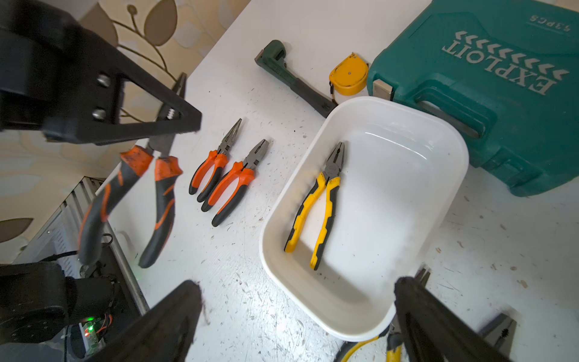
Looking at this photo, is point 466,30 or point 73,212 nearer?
point 466,30

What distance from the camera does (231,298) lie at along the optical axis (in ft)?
0.998

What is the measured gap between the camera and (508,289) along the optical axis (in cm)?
21.5

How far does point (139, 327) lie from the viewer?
7.0 centimetres

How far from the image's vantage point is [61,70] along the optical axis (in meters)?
0.122

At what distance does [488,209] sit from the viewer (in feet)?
0.789

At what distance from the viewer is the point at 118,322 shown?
349 mm

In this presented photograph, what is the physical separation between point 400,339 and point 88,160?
73.0cm

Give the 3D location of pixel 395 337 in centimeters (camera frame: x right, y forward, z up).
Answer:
(11.4, 22.6, -16.7)

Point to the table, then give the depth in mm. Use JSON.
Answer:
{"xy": [250, 297], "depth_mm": 296}

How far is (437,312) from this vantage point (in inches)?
2.59

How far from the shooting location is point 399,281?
86 millimetres

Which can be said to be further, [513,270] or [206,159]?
[206,159]

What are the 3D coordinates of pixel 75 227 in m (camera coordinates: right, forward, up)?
(-0.513, 0.477, -0.111)

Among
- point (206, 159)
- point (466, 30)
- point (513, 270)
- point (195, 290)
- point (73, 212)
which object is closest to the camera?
point (195, 290)

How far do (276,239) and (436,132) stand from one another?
9.13 inches

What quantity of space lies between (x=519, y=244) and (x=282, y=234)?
0.893 ft

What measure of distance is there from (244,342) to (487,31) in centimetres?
49.2

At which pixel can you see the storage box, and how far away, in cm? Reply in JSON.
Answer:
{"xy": [450, 163], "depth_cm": 22.9}
